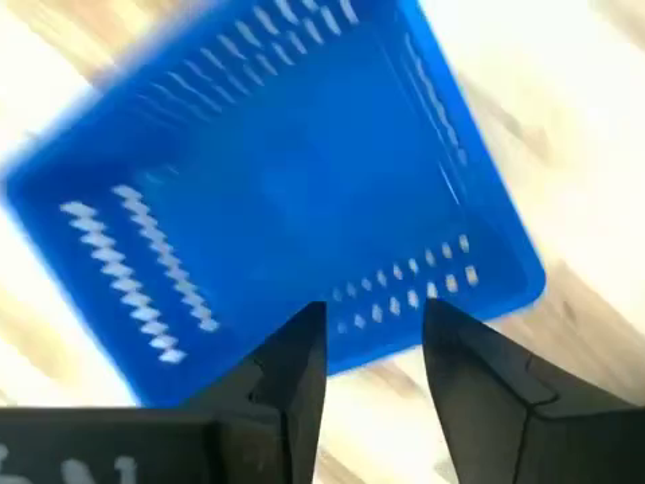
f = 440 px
depth check: pixel (104, 295) beyond pixel (133, 97)?
=> Yes.
Tell me the distance between the camera and pixel (38, 465). In m, please. A rough figure will do. Leave out the unit.
=> 0.04
Need depth of pixel (346, 42) from the camera. In m, please. A rough figure will do. Leave out the unit.
=> 0.17
how far away is pixel (360, 214) from the camera in this shot
In m, please. A rough figure will do. Leave out the unit.
=> 0.19
